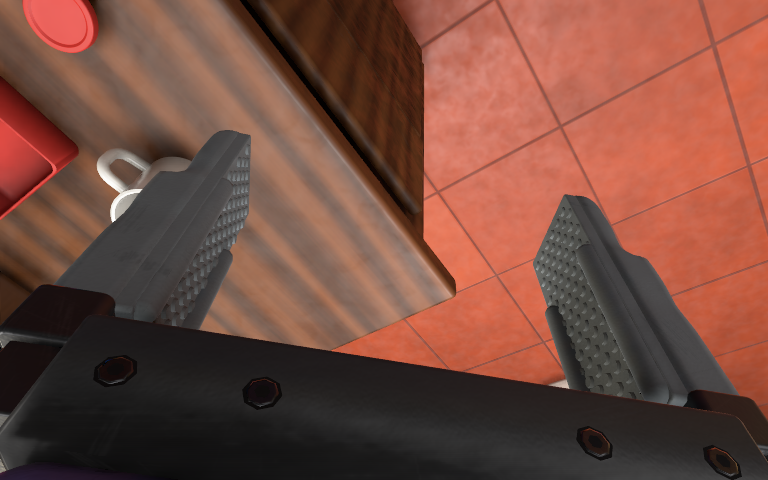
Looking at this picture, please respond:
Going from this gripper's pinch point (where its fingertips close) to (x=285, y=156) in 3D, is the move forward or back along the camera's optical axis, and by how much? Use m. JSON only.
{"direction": "forward", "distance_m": 0.358}

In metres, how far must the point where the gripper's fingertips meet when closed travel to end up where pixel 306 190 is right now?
0.394

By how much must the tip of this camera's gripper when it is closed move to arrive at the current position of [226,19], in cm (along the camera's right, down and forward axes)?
(-14.6, -18.6, 28.1)

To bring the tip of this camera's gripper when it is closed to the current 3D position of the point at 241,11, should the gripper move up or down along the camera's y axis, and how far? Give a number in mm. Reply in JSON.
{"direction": "up", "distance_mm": 197}

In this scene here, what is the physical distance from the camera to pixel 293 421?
5.8cm

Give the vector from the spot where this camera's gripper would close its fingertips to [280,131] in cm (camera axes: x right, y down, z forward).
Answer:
(-11.1, -9.9, 34.2)

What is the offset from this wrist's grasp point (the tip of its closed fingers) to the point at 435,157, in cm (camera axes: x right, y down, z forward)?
(15.6, -24.8, 137.4)

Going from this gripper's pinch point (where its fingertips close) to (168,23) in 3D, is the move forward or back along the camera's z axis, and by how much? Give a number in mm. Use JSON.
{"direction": "forward", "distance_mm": 286}

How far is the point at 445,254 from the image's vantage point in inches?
68.96

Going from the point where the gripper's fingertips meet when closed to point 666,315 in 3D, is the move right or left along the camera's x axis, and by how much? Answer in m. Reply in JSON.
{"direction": "right", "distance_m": 0.056}

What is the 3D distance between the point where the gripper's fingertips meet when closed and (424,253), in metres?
0.430

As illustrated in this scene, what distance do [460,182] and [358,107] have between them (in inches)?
39.40

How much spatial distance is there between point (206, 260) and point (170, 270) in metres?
0.028

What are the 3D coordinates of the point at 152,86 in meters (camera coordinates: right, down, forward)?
(-0.227, -0.150, 0.475)

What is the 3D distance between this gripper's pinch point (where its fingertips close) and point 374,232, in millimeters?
409

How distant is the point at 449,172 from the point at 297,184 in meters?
1.080

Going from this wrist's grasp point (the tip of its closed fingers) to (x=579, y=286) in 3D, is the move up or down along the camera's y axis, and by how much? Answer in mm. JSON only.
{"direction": "down", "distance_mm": 24}

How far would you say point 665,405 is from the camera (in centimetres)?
7.1

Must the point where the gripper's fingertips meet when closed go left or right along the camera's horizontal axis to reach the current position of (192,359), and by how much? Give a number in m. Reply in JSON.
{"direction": "left", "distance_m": 0.030}

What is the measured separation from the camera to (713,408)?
84 millimetres
